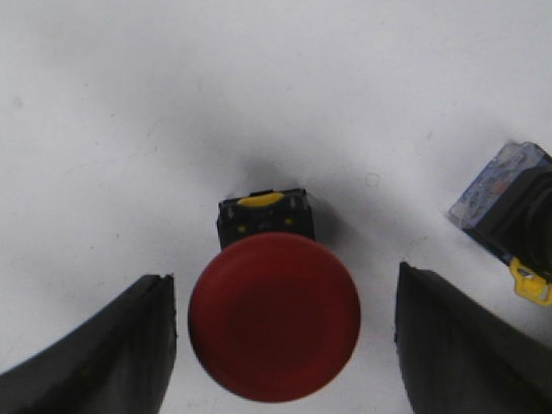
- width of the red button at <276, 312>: 3.8 cm
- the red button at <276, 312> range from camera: 11.0 cm
